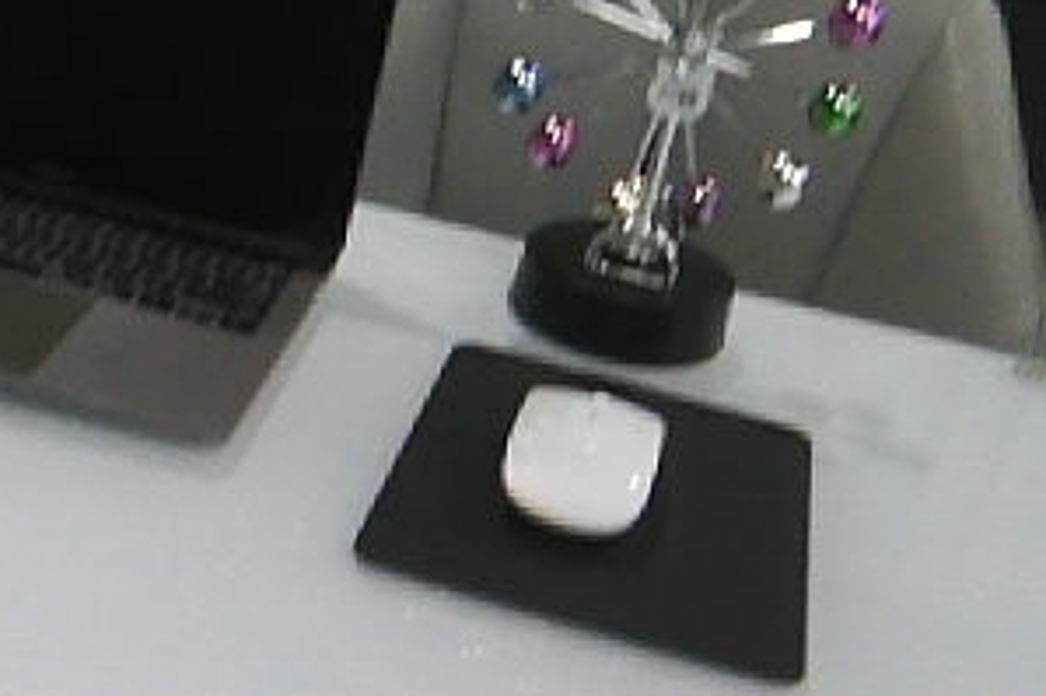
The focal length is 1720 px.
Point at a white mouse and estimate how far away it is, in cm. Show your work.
Pixel: (582, 456)
Edges: (508, 437), (651, 484)
Size in the image = sqrt((651 - 508)^2 + (484 - 437)^2) = 151 px
True size ≈ 5.7 cm
Distance from the camera = focal length * true size / size in the image = 1720 * 5.7 / 151 = 64.9 cm
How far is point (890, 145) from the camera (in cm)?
99.2
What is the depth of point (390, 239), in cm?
89.4
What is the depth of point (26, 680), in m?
0.529
